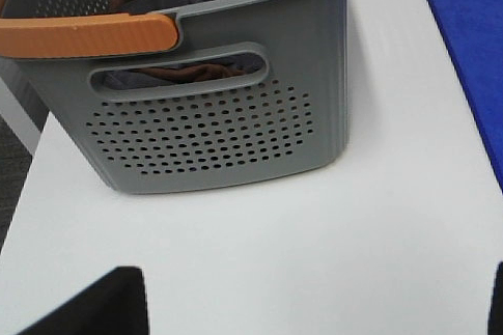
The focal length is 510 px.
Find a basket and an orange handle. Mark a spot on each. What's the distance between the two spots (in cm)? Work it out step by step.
Basket: pixel (272, 121), depth: about 40.4 cm
Orange handle: pixel (110, 33), depth: about 30.8 cm
Difference in the image plane: about 9.8 cm
Depth difference = 40.4 - 30.8 = 9.6 cm
Distance = sqrt(difference in the image plane^2 + depth difference^2) = sqrt(9.8^2 + 9.6^2) = 13.7 cm
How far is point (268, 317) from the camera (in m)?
0.38
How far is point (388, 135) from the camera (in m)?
0.49
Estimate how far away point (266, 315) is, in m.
0.38
